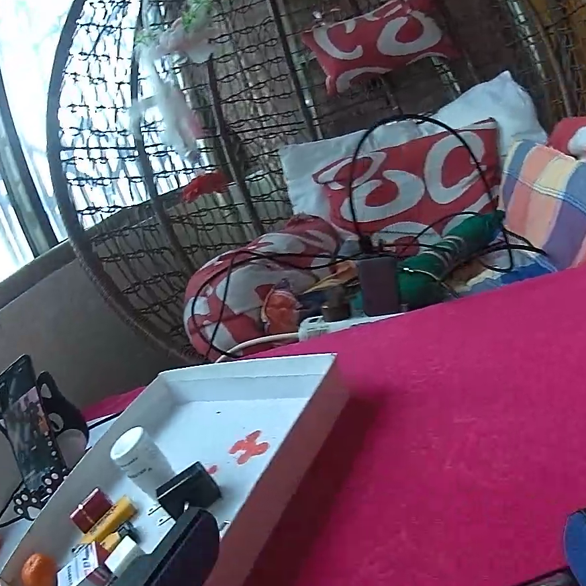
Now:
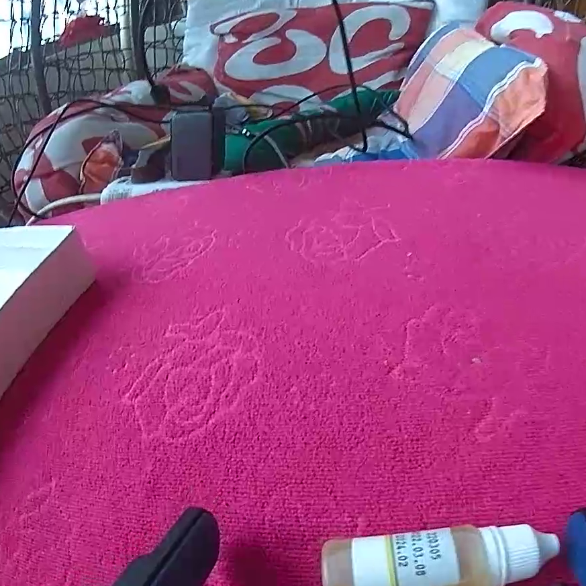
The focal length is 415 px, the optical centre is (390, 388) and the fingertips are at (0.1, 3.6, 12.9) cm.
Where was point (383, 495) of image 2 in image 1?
out of view
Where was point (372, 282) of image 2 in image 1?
[584, 358]
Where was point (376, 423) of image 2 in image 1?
out of view
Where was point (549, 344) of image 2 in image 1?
out of view
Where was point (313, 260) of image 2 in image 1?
[537, 352]
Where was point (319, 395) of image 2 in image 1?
out of view
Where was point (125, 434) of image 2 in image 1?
[465, 486]
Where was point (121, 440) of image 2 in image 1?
[463, 490]
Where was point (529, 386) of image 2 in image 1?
out of view
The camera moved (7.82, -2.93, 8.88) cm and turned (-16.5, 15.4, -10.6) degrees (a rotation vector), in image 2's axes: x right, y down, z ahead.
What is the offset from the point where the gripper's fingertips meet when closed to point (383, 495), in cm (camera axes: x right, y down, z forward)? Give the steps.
Match in image 1: out of view, so can't triangulate
Depth ≈ 12.2 cm
Right of the camera = (x - centre x) * depth / focal length = (383 - 390) * 12.2 / 415 = -0.2 cm
Down from the camera = (y - centre y) * depth / focal length = (495 - 388) * 12.2 / 415 = 3.1 cm
Offset = (right, down, depth) - fingertips = (-0.2, 3.1, 12.2) - (0.1, 3.6, 12.9) = (-0.3, -0.5, -0.7) cm
Would closing now pinch that exact spot? yes
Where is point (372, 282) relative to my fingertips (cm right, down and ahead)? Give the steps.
Match in image 1: (584, 358)
Lens distortion: too large to triangulate
Depth ≈ 18.2 cm
Right of the camera = (x - centre x) * depth / focal length = (372 - 390) * 18.2 / 415 = -0.8 cm
Down from the camera = (y - centre y) * depth / focal length = (282 - 388) * 18.2 / 415 = -4.6 cm
Offset = (right, down, depth) - fingertips = (-0.8, -4.6, 18.2) - (0.1, 3.6, 12.9) = (-0.9, -8.2, 5.3) cm
Would closing now pinch that exact spot? no
